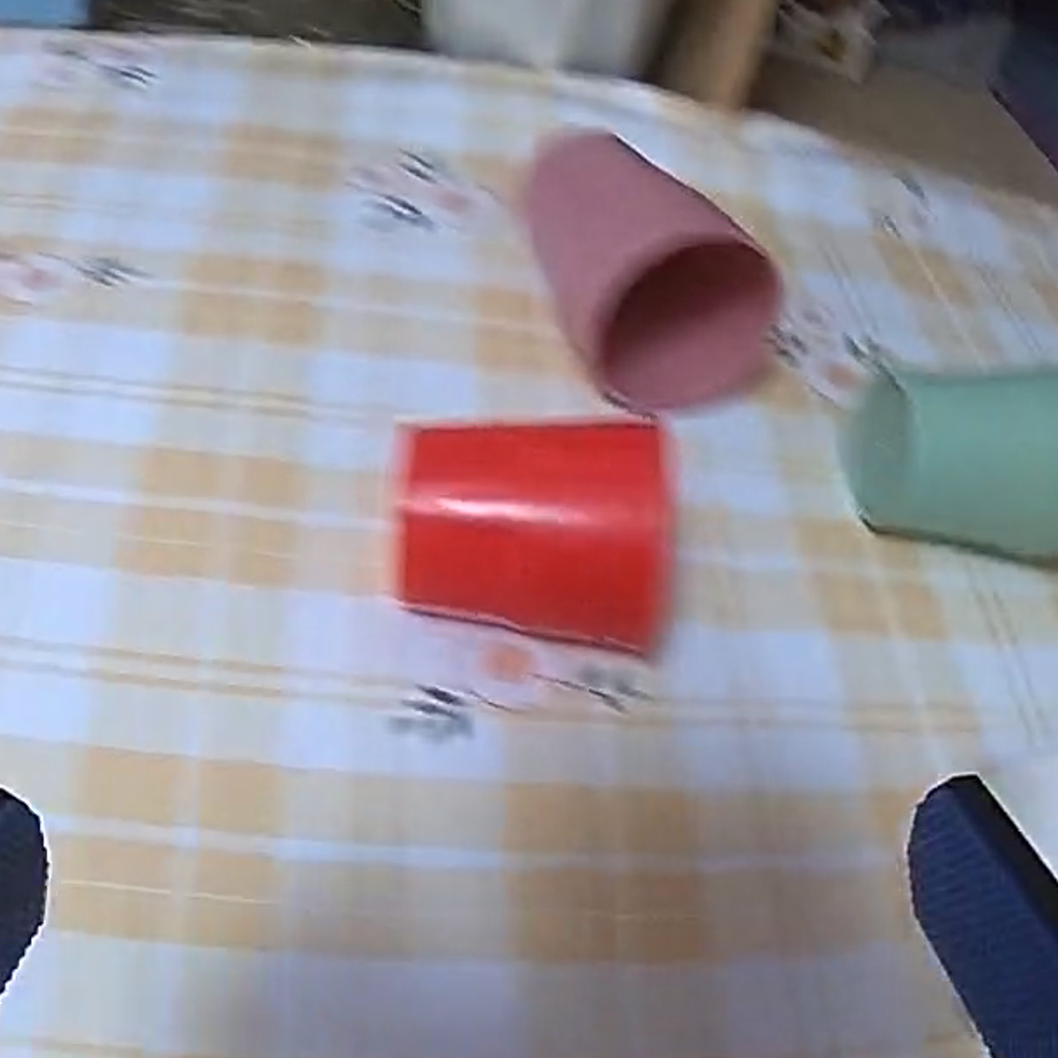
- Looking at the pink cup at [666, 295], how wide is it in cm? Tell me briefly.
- The true width of the pink cup at [666, 295] is 6.6 cm.
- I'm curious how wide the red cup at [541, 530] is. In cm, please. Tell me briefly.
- The red cup at [541, 530] has a width of 6.6 cm.
